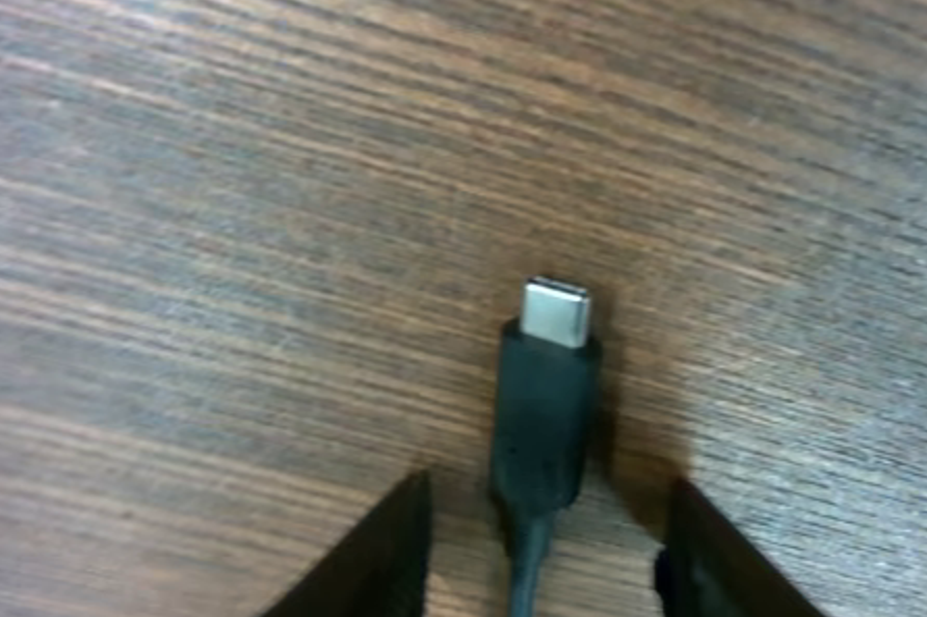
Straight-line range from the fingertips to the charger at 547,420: 0.8 in.
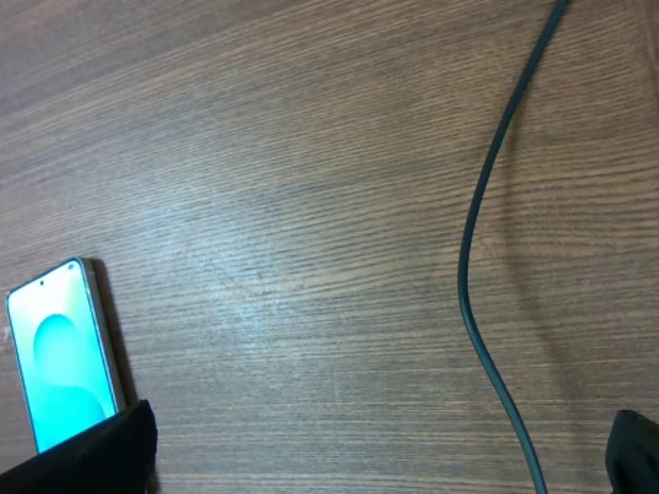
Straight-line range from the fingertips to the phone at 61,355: 9.8 in.
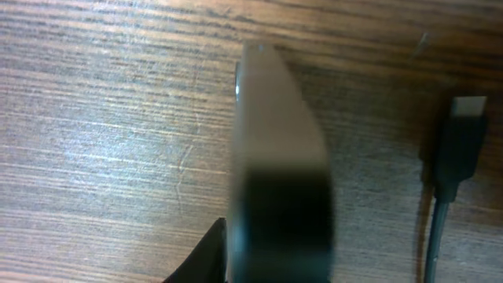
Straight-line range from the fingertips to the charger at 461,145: 3.2 in.
